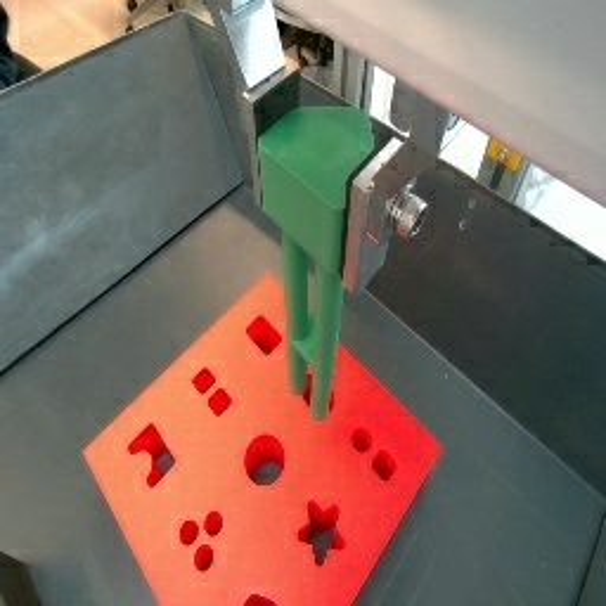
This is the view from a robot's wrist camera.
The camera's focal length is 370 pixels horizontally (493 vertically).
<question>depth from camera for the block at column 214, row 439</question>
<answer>13.1 in</answer>
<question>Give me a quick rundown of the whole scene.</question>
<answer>A gripper is holding a green piece with two long prongs over a red board full of differently shaped holes. The board lies on the floor of a grey bin with sloped sides. Part of a room is visible beyond the bin's edge.</answer>
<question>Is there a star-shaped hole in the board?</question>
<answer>Yes, the board has a star-shaped hole.</answer>
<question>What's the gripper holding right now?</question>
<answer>A green two-pronged peg piece</answer>
